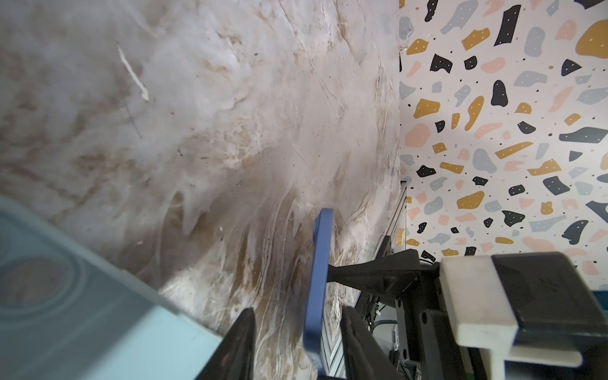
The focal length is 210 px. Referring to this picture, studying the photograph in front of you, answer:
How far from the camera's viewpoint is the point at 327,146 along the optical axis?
0.22 m

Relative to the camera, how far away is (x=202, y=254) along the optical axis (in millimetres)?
118

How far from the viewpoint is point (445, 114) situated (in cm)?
48.8

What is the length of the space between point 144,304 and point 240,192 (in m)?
0.07

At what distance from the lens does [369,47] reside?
0.29 m

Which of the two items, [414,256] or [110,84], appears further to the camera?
[414,256]

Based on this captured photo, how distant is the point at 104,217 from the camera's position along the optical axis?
83mm

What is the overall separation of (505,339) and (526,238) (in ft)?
2.11

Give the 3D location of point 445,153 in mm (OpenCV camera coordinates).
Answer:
(357, -106, 524)

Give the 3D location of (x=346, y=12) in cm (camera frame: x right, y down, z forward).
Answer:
(4.9, -18.6, 22.7)

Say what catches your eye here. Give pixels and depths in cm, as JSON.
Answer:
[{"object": "case", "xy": [66, 313], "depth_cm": 7.7}]

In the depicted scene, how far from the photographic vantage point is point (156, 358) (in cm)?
10.3

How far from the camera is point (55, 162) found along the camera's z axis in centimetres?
7.2

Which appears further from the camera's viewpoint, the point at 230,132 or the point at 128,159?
the point at 230,132

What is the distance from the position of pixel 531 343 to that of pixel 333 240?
17.4cm

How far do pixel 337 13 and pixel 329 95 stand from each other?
7.7 cm

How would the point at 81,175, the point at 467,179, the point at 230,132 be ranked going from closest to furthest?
the point at 81,175
the point at 230,132
the point at 467,179

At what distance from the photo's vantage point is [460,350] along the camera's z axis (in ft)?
0.45
